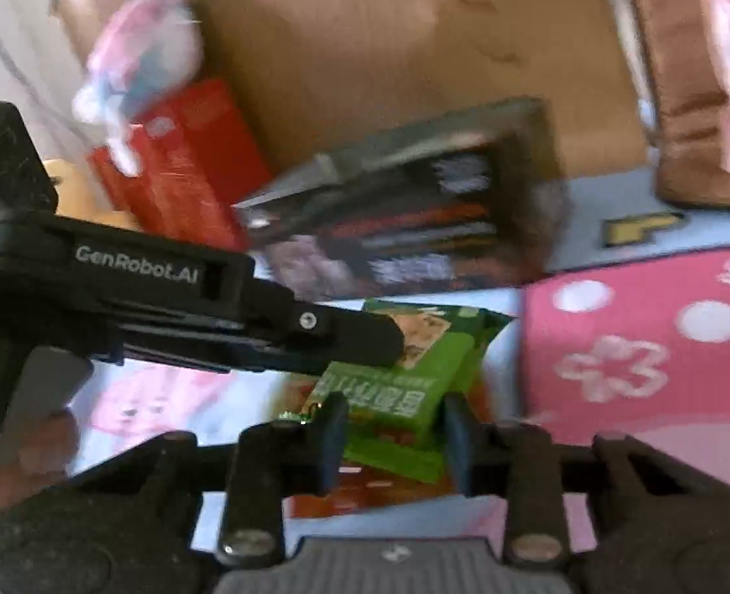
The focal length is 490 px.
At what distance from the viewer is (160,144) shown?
49.6 centimetres

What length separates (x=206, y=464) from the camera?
0.283ft

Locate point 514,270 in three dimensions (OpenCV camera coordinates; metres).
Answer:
(0.082, -0.015, 0.259)

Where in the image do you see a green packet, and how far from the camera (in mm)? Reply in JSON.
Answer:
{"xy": [399, 412], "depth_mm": 126}

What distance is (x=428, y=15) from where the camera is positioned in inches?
15.26

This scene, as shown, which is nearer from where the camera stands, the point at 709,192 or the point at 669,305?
the point at 669,305

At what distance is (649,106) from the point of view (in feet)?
1.135

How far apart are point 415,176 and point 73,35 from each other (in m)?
0.759

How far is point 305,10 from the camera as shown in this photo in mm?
440

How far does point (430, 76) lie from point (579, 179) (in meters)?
0.174

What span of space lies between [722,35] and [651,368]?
9.43 inches

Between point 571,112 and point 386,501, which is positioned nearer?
point 386,501

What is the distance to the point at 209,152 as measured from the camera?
0.509 metres

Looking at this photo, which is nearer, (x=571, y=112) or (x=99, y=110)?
(x=571, y=112)

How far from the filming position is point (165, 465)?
0.078 m

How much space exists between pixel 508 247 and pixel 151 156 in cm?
43.7

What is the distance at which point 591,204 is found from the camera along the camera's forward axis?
0.319 m

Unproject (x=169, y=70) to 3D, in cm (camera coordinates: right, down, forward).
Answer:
(-22.0, -24.9, 46.7)
